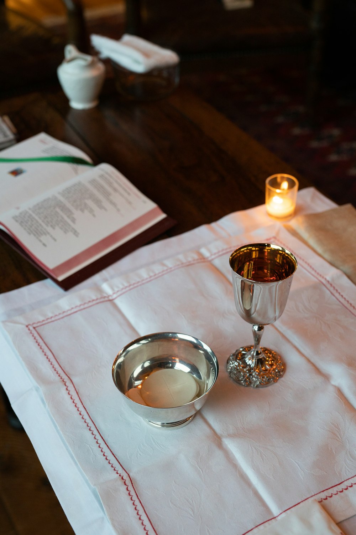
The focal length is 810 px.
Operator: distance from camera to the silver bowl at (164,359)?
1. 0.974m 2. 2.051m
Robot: 1
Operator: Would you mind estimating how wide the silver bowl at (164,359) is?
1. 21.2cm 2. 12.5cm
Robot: 2
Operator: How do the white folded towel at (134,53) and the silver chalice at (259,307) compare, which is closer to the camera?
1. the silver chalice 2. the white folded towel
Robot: 1
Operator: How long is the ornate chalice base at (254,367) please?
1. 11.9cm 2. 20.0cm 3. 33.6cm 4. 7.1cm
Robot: 4
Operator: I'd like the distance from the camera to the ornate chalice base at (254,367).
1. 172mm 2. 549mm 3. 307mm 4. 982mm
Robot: 4
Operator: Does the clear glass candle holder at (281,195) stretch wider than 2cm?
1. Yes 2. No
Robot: 1
